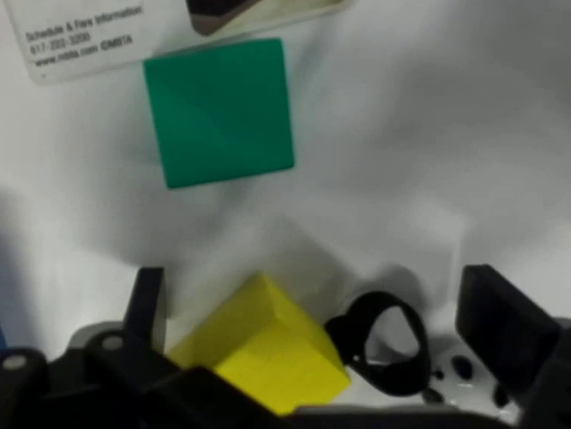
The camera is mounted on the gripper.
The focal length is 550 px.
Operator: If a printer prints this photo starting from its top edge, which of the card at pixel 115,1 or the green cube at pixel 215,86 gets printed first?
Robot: The card.
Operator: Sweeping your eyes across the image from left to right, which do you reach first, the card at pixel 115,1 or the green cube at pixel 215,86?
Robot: The card.
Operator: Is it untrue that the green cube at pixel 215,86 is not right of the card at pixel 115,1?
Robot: Yes.
